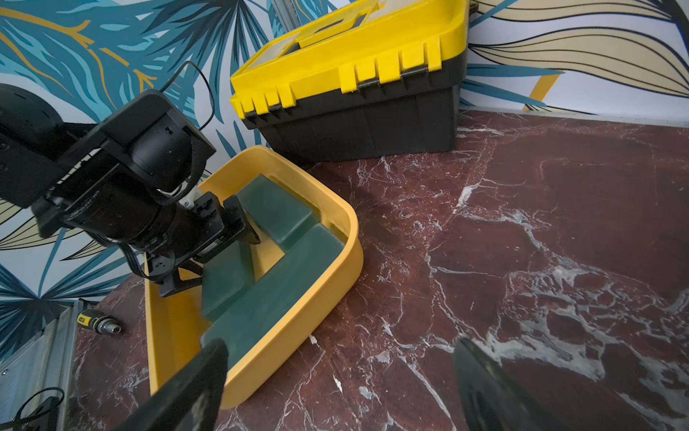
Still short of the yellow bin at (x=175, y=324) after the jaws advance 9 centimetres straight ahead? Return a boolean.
true
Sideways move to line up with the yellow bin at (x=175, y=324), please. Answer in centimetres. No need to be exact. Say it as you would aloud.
twenty centimetres left
